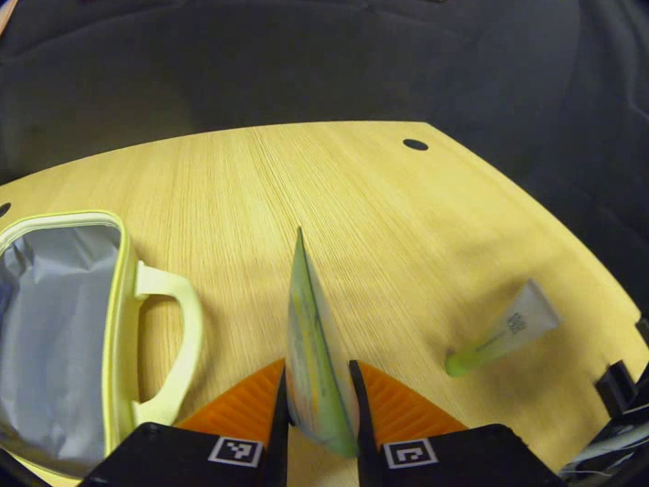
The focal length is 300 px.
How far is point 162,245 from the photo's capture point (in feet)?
1.00

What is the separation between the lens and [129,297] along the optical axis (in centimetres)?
19.2

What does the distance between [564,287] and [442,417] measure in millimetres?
370

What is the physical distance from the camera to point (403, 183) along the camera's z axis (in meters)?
0.45

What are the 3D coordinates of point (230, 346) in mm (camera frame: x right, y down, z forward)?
(-81, 101, 228)

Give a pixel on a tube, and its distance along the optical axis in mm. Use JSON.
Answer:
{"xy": [505, 333], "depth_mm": 168}

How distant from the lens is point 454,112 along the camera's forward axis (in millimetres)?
643

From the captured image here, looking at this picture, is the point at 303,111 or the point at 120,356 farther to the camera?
the point at 303,111

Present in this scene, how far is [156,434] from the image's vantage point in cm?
5.7

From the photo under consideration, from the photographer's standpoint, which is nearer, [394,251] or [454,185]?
[394,251]

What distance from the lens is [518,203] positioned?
44.6cm

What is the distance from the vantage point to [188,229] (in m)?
0.33

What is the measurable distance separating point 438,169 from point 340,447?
1.736 feet

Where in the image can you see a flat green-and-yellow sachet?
[313, 344]

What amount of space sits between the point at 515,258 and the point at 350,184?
27.0cm

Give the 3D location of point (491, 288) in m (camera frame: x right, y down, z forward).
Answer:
(0.195, 0.060, 0.298)

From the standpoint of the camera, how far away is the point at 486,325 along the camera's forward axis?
0.26 m

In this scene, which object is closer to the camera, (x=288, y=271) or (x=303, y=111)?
(x=288, y=271)

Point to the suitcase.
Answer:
(41, 335)

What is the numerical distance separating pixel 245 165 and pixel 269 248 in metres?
0.21

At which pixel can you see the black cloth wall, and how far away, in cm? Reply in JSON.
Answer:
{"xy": [287, 61], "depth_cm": 44.0}
